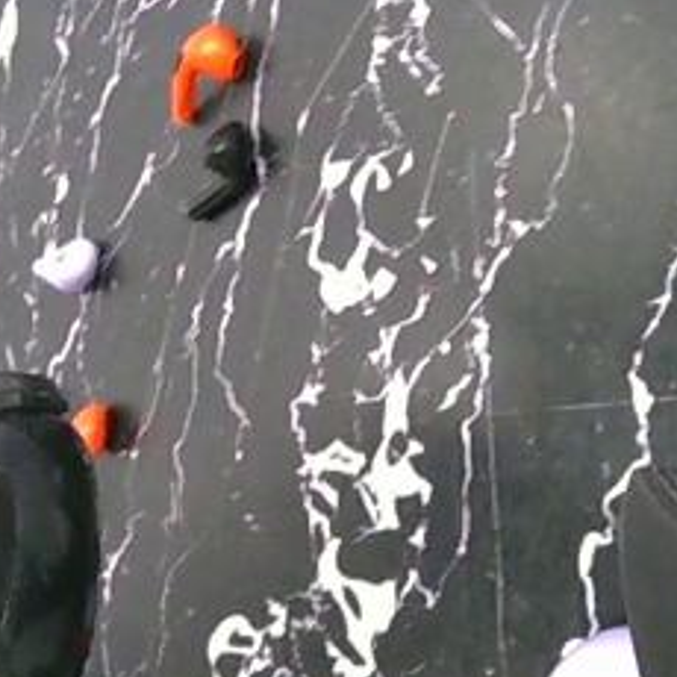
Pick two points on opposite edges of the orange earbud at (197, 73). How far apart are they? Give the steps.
Actual span ≈ 2.8 cm
Endpoints: (170, 101), (237, 34)
Span in the image = √((237 - 170)² + (101 - 34)²) = 95 px
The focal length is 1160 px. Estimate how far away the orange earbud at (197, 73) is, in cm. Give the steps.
Depth = focal length · actual span / span in the image = 1160 · 2.8 / 95 = 34.2 cm
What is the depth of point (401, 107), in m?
0.291
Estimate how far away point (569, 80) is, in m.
0.260
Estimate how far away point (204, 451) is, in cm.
33.8
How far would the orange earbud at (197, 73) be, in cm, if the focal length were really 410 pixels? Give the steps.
Depth = focal length · actual span / span in the image = 410 · 2.8 / 95 = 12.1 cm
